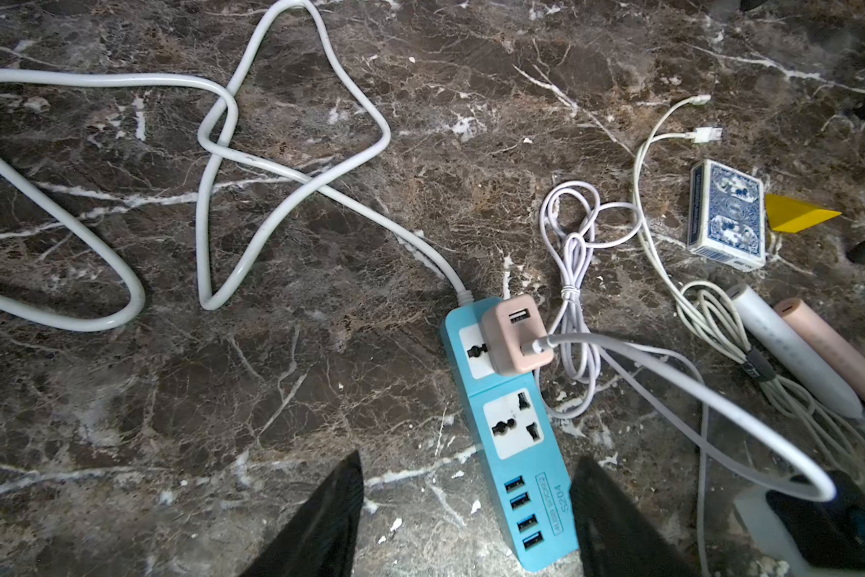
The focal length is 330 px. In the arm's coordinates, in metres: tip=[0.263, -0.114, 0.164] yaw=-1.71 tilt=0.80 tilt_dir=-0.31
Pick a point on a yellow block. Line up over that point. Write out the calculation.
Yellow block: pixel (790, 215)
Where the gripper would land: (425, 429)
Error right in the picture ≈ 0.352 m
Error up in the picture ≈ 0.181 m
Picture right, in the arm's axes = (cos(yaw), sin(yaw)) = (cos(-1.71), sin(-1.71)) = (-0.139, -0.990)
Picture up, in the arm's axes = (-sin(yaw), cos(yaw)) = (0.990, -0.139)
Move = error right · picture right + error up · picture up = 0.352 · (-0.139, -0.990) + 0.181 · (0.990, -0.139) = (0.130, -0.374) m
New position = tip + move = (0.263, -0.114) + (0.130, -0.374) = (0.393, -0.488) m
Distance to move = √(0.130² + (-0.374)²) = 0.396 m
Lined up to begin with (within 0.02 m)? 0.396 ≥ 0.02, so no
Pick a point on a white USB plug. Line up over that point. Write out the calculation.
White USB plug: pixel (513, 327)
Where the gripper would land: (425, 429)
Error right in the picture ≈ 0.043 m
Error up in the picture ≈ 0.055 m
Picture right, in the arm's axes = (cos(yaw), sin(yaw)) = (cos(-1.71), sin(-1.71)) = (-0.139, -0.990)
Picture up, in the arm's axes = (-sin(yaw), cos(yaw)) = (0.990, -0.139)
Move = error right · picture right + error up · picture up = 0.043 · (-0.139, -0.990) + 0.055 · (0.990, -0.139) = (0.048, -0.050) m
New position = tip + move = (0.263, -0.114) + (0.048, -0.050) = (0.311, -0.164) m
Distance to move = √(0.048² + (-0.050)²) = 0.069 m
Lined up to begin with (within 0.02 m)? 0.069 ≥ 0.02, so no
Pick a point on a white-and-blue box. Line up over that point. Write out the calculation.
White-and-blue box: pixel (728, 211)
Where the gripper would land: (425, 429)
Error right in the picture ≈ 0.281 m
Error up in the picture ≈ 0.179 m
Picture right, in the arm's axes = (cos(yaw), sin(yaw)) = (cos(-1.71), sin(-1.71)) = (-0.139, -0.990)
Picture up, in the arm's axes = (-sin(yaw), cos(yaw)) = (0.990, -0.139)
Move = error right · picture right + error up · picture up = 0.281 · (-0.139, -0.990) + 0.179 · (0.990, -0.139) = (0.138, -0.303) m
New position = tip + move = (0.263, -0.114) + (0.138, -0.303) = (0.401, -0.417) m
Distance to move = √(0.138² + (-0.303)²) = 0.333 m
Lined up to begin with (within 0.02 m)? 0.333 ≥ 0.02, so no
